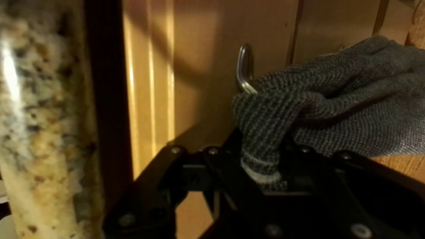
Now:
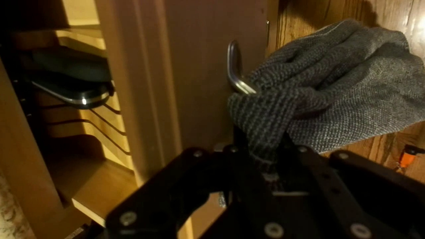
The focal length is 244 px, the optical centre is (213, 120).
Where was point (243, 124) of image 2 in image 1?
moved
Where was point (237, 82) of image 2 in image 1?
moved
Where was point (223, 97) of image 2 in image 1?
moved
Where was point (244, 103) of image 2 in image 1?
moved
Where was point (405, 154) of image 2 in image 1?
out of view
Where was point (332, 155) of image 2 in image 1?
on the gripper
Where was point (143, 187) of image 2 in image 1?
on the gripper
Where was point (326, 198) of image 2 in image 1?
on the gripper
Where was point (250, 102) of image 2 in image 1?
moved
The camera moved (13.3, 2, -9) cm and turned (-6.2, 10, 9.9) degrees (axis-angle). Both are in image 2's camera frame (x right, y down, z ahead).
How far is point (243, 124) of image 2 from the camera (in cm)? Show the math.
In image 1: it moved, so can't triangulate
Depth by eye ≈ 14.3 cm
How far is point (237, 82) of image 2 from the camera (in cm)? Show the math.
In image 1: it moved, so can't triangulate
Depth by eye ≈ 15.6 cm
